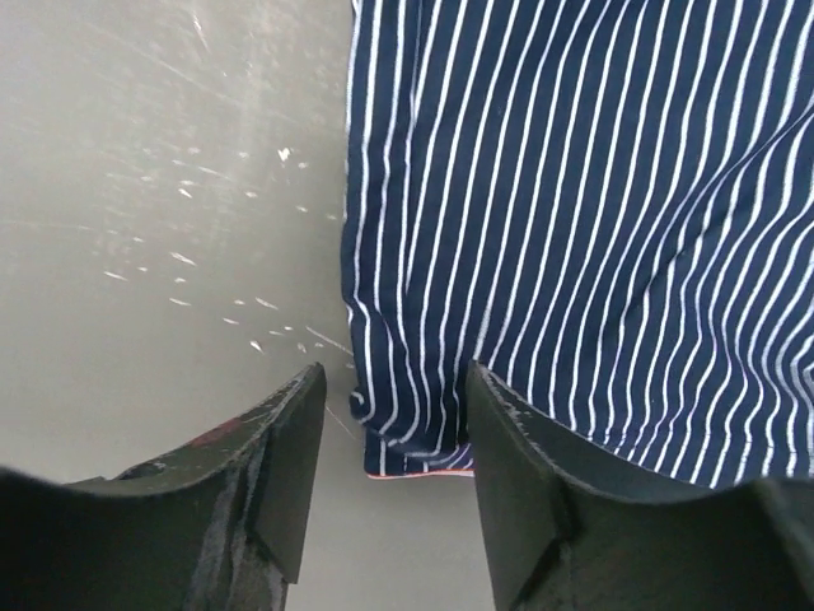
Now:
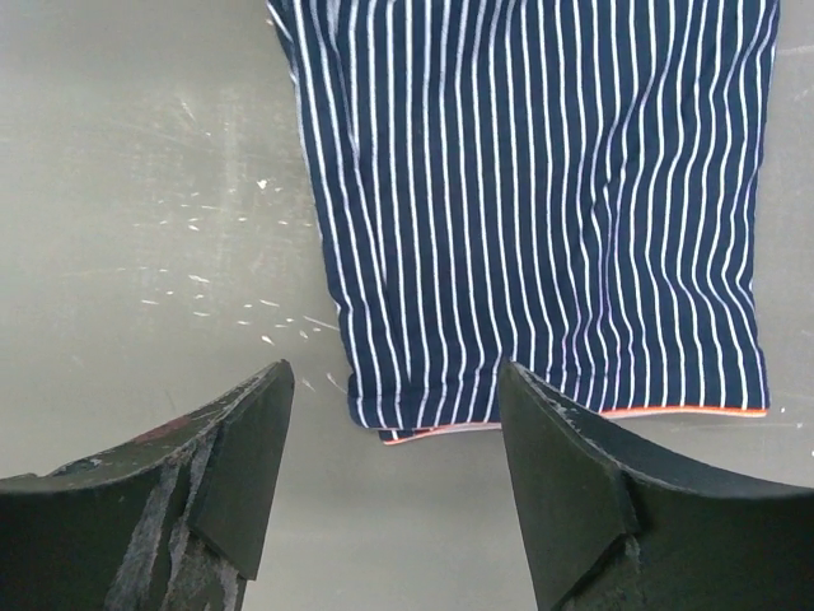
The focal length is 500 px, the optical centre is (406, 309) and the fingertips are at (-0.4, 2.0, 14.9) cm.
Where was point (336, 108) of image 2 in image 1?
[403, 56]
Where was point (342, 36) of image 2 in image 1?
out of view
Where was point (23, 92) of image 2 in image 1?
out of view
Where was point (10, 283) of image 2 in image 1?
out of view
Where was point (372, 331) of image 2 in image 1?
[392, 351]
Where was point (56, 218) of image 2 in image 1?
[0, 144]
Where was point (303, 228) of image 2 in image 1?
[324, 221]
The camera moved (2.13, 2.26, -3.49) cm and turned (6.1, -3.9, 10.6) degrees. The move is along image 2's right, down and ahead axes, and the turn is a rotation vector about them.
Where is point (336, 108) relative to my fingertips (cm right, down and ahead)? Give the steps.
Same point in image 1: (403, 56)
Lens distortion: small
Corrected for the turn = (403, 56) rotated by (-6.1, 3.9, -10.6) degrees = (397, 121)
Disparity in x = 397 - 336 = 61 px
Pixels from centre = 397 - 406 = -9 px
Depth = (focal length * move right - pixels from centre * move ahead) / disparity = (500 * 2.13 - (-9) * (-3.49)) / 61 = (1065 - 31.41) / 61 = 1033.59 / 61 = 16.9 cm
Right of the camera = (x - centre x) * depth / focal length = (336 - 406) * 16.9 / 500 = -2.4 cm
Down from the camera = (y - centre y) * depth / focal length = (108 - 309) * 16.9 / 500 = -6.8 cm
Offset = (right, down, depth) - fingertips = (-2.4, -6.8, 16.9) - (-0.4, 2.0, 14.9) = (-2.0, -8.8, 2.0) cm
Would the fingertips close on that exact spot? no
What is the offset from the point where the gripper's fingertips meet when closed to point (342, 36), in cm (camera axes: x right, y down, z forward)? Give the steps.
Same point in image 1: out of view, so can't triangulate
Depth: about 16.5 cm
Right of the camera = (x - centre x) * depth / focal length = (342 - 406) * 16.5 / 500 = -2.1 cm
Down from the camera = (y - centre y) * depth / focal length = (36 - 309) * 16.5 / 500 = -9.0 cm
Offset = (right, down, depth) - fingertips = (-2.1, -9.0, 16.5) - (-0.4, 2.0, 14.9) = (-1.7, -11.0, 1.6) cm
Would the fingertips close on that exact spot? no
